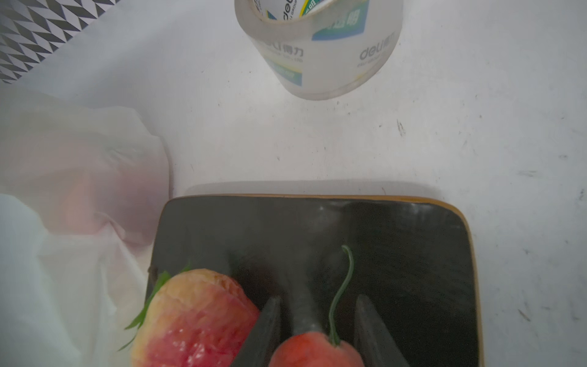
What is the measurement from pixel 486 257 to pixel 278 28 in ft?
0.483

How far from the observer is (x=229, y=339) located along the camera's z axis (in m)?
0.091

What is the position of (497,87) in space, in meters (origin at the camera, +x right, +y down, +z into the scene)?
(0.107, -0.050, 0.113)

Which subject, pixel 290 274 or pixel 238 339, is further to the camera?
pixel 290 274

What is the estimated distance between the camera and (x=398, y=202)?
10.2 cm

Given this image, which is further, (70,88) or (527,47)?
(70,88)

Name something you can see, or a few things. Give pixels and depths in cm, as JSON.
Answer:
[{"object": "small stemmed fruit", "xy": [314, 349], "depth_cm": 7.3}]

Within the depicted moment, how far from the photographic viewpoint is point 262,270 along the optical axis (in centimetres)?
12.3

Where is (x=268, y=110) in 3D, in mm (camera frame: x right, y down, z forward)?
(-26, -56, 166)

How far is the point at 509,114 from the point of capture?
10.8 cm

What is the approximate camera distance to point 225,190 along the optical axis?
0.545 feet

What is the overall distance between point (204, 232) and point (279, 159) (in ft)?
0.232

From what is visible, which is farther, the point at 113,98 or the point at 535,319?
the point at 113,98

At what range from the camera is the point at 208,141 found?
18.4 centimetres

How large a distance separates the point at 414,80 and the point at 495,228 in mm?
90

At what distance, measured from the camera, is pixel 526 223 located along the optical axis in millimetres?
97

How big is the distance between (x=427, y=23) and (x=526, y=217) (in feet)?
0.400

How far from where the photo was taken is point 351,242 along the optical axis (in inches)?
4.22
